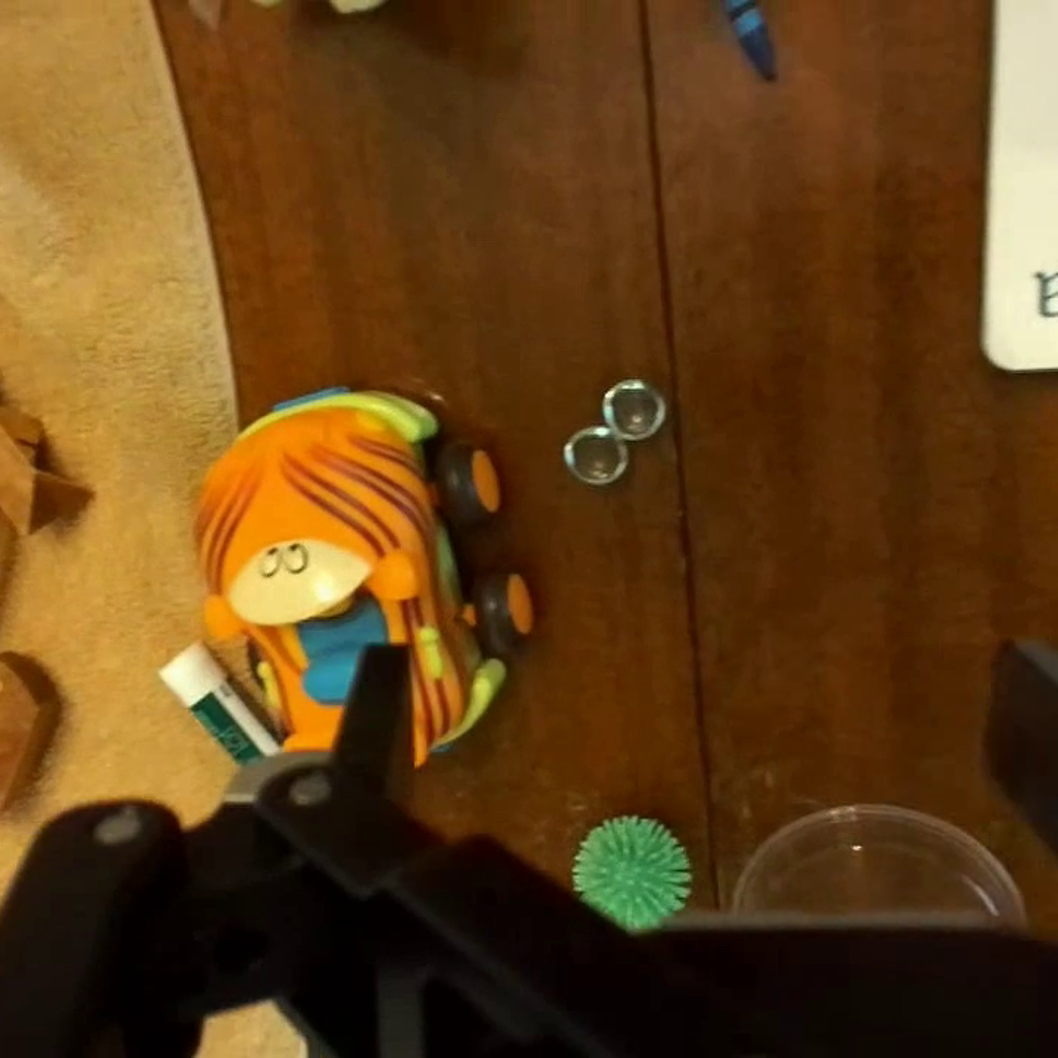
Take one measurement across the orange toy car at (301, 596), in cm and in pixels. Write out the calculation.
Real size ≈ 7.9 cm
Edges: (207, 623), (453, 554)
Size in pixels = sqrt((453 - 207)^2 + (623 - 554)^2) = 255 px
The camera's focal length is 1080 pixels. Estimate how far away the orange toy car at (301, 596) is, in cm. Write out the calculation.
Depth = focal length * real size / size in pixels = 1080 * 7.9 / 255 = 33.5 cm
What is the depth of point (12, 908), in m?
0.096
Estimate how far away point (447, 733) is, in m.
0.345
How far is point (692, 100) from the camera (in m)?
0.312
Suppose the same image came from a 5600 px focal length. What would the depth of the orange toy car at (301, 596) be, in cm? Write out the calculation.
Depth = focal length * real size / size in pixels = 5600 * 7.9 / 255 = 173.5 cm
